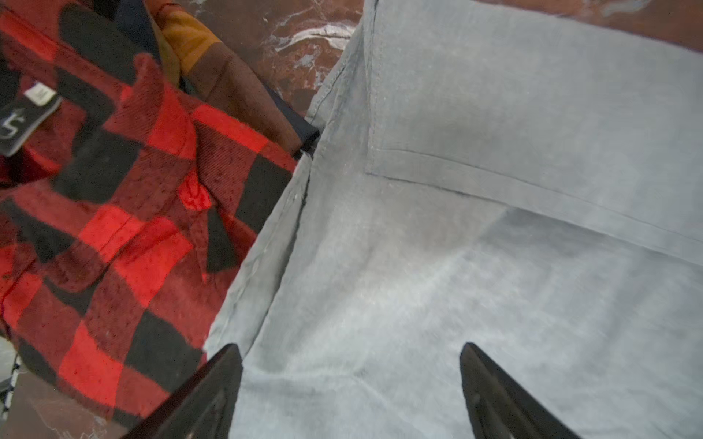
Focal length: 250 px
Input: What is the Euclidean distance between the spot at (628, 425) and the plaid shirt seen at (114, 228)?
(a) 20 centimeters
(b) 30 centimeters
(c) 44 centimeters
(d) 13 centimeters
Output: b
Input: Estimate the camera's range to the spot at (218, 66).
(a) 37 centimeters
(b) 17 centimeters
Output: b
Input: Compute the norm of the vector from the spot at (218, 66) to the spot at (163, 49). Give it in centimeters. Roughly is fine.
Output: 3 centimeters
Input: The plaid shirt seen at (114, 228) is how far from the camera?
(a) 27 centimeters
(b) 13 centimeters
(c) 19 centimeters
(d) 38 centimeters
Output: b
